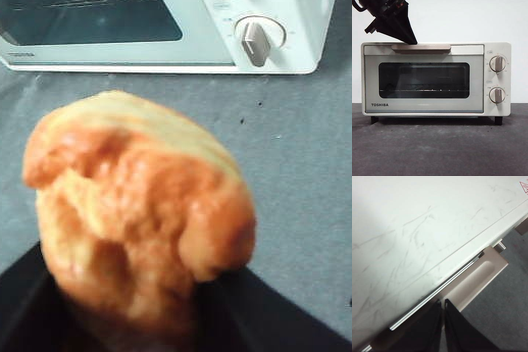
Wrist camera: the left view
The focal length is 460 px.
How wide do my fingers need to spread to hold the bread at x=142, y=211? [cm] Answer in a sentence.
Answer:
That'd be about 4.4 cm.
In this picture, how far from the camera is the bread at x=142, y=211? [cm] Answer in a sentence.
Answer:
It's about 7.9 cm away.
